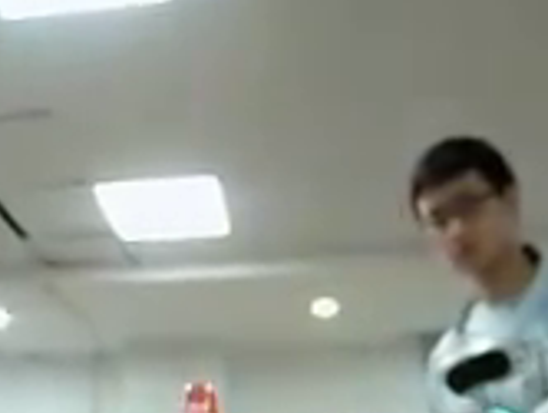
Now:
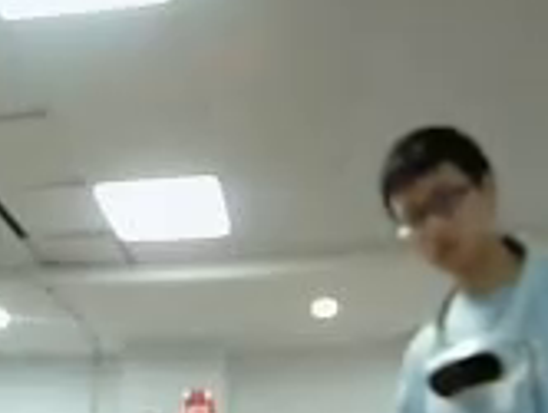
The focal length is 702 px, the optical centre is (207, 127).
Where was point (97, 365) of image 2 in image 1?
[97, 364]
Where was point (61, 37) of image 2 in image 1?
[61, 38]
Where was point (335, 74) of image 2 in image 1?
[335, 75]
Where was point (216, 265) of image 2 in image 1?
[216, 266]
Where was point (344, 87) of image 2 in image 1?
[345, 88]
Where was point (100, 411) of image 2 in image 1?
[101, 411]
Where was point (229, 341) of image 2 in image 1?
[229, 342]
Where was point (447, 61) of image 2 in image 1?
[447, 62]
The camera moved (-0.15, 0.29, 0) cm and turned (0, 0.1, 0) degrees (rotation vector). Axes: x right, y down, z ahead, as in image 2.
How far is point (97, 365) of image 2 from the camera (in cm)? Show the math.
In image 1: (97, 364)
Lens distortion: too large to triangulate
Depth ≈ 555.1 cm
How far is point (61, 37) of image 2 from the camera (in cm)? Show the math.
In image 1: (61, 38)
Lens distortion: small
Without the rotation = (61, 38) rotated by (0, -0.1, 0) degrees = (60, 38)
Parallax in x = 60 - 61 = -1 px, too small to triangulate
Depth ≈ 244.3 cm
